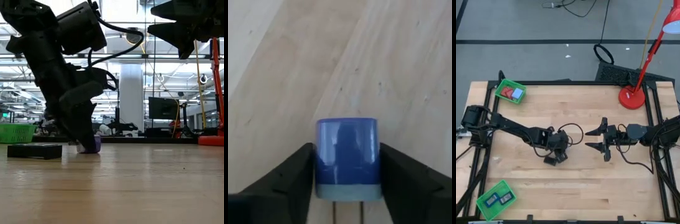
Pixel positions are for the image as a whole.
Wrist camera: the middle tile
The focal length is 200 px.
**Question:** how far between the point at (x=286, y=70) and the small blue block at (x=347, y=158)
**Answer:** approx. 64 millimetres

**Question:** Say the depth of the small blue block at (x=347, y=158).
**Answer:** approx. 87 millimetres

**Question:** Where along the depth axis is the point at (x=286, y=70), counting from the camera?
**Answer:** approx. 116 millimetres

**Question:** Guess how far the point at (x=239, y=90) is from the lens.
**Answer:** approx. 111 millimetres

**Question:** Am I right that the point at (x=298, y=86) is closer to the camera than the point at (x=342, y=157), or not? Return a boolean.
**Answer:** false

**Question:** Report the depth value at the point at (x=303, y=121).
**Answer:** approx. 113 millimetres

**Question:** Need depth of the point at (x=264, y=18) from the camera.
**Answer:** approx. 119 millimetres

